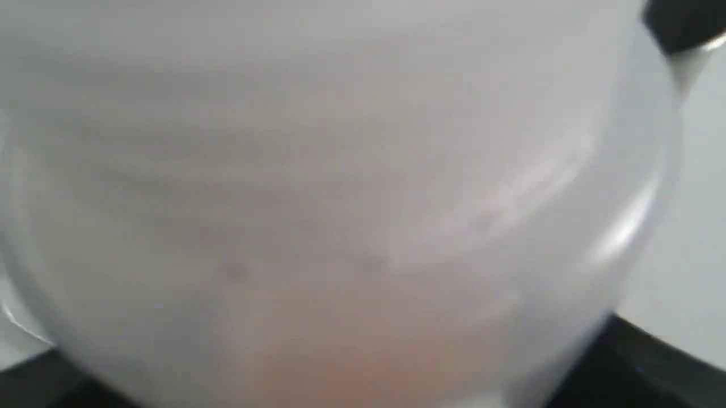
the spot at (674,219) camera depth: 26.0cm
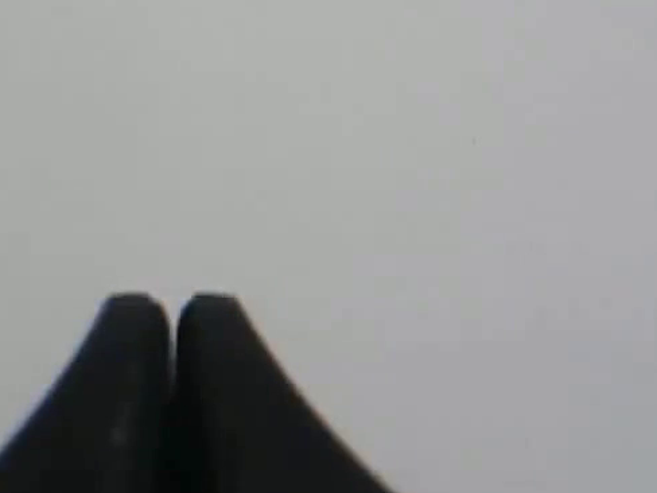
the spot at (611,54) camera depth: 53.2cm
